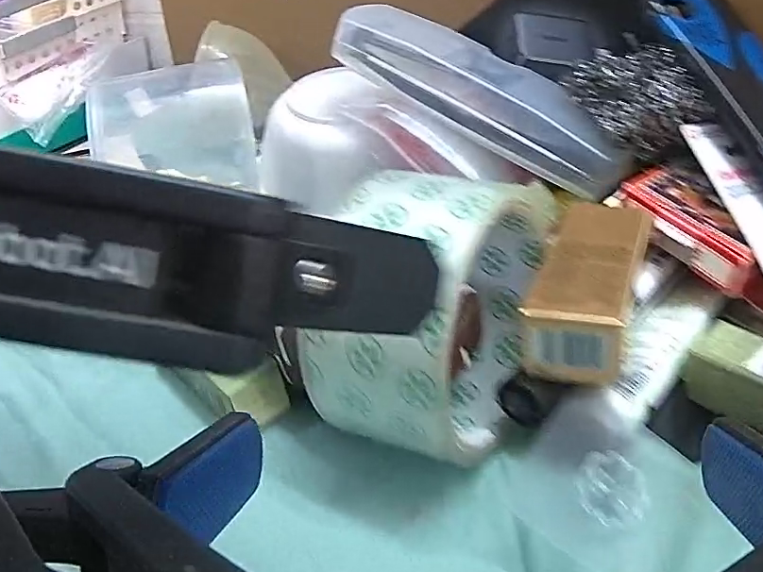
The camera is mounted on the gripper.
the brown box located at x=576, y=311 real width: 3.2 cm
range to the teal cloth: 20.5 cm
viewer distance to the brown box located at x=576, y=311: 20.9 cm
